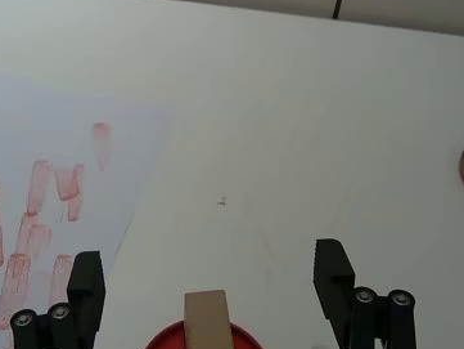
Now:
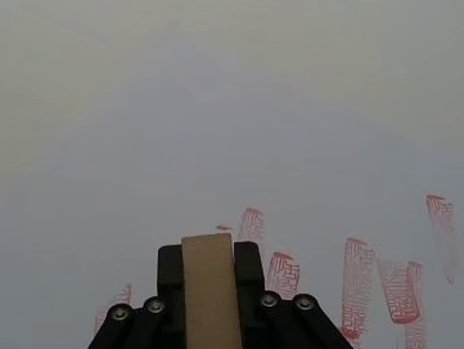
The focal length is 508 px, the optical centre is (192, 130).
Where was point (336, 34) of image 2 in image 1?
[35, 38]
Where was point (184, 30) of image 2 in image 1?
out of view
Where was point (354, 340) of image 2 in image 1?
[33, 217]
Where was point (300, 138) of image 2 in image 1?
[4, 109]
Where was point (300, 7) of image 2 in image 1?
[9, 25]
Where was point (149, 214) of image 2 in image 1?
out of view
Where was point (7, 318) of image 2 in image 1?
out of view
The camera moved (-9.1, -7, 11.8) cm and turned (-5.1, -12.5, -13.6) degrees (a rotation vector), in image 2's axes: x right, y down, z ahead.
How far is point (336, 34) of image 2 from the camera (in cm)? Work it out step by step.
Same point in image 1: (35, 38)
Lens distortion: small
With the camera's turn undone = (35, 38) rotated by (5.1, 12.5, 13.6) degrees = (178, -26)
Parallax in x = 178 − 336 = -158 px
Pixels from centre = 178 − 192 = -14 px
Depth = (focal length × move right − pixels from centre × move ahead) / parallax = (508 × (-9.1) − (-14) × 11.8) / (-158) = (-4622.8 − (-165.2)) / (-158) = -4457.6 / (-158) = 28.2 cm
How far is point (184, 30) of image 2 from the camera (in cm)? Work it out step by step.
Same point in image 1: out of view, so can't triangulate
Depth by eye ≈ 28.1 cm
